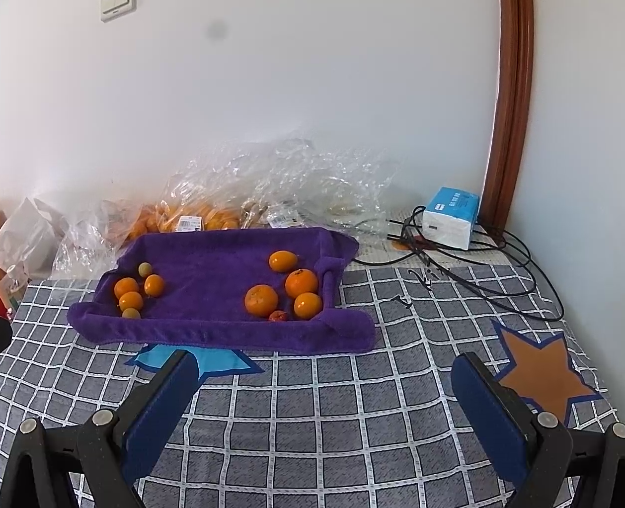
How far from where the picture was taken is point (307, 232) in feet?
1.584

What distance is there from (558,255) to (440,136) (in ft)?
1.094

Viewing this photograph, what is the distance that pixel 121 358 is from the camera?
1.039 ft

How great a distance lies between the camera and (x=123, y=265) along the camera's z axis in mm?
419

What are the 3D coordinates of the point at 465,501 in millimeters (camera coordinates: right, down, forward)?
(128, 210, 172)

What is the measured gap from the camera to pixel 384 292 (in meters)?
0.403

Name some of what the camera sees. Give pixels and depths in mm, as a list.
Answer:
- blue-white box (451,216): 476 mm
- purple towel-lined tray (220,333): 325 mm

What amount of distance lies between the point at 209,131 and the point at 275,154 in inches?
5.79

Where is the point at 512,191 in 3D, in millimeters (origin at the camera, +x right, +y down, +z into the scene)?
(435, -141, 556)

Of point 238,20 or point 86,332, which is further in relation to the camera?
point 238,20

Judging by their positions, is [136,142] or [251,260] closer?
[251,260]

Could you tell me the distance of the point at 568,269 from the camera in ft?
1.294

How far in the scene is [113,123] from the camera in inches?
20.69

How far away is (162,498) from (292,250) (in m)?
0.388

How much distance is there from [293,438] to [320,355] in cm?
10.4

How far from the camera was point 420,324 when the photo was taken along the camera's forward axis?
0.341 meters

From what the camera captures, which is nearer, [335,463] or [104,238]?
[335,463]

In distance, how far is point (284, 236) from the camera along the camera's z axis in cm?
48.6
